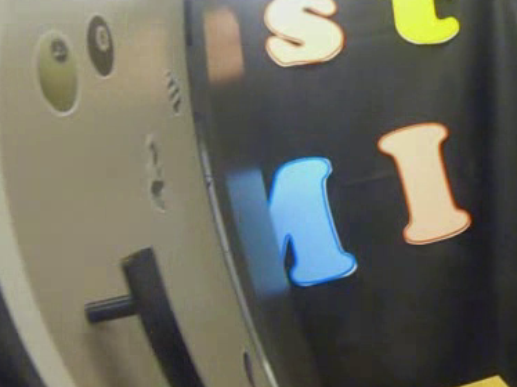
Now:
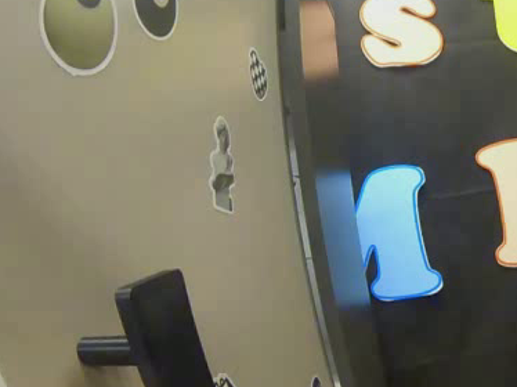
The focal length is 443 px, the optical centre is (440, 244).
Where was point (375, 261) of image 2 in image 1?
[291, 249]
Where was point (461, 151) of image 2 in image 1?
[364, 140]
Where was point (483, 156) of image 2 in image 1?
[385, 143]
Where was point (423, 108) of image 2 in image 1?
[327, 102]
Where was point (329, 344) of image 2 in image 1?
[254, 328]
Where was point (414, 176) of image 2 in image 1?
[321, 166]
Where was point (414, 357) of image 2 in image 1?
[338, 337]
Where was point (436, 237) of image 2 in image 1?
[346, 221]
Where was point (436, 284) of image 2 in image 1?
[350, 265]
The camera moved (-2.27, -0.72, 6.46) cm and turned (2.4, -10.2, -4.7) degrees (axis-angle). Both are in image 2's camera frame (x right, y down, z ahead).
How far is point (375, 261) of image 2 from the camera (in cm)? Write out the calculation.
In image 1: (291, 249)
Lens distortion: too large to triangulate
Estimated depth ≈ 92.0 cm
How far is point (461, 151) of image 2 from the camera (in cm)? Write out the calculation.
In image 1: (364, 140)
Lens distortion: too large to triangulate
Estimated depth ≈ 95.2 cm
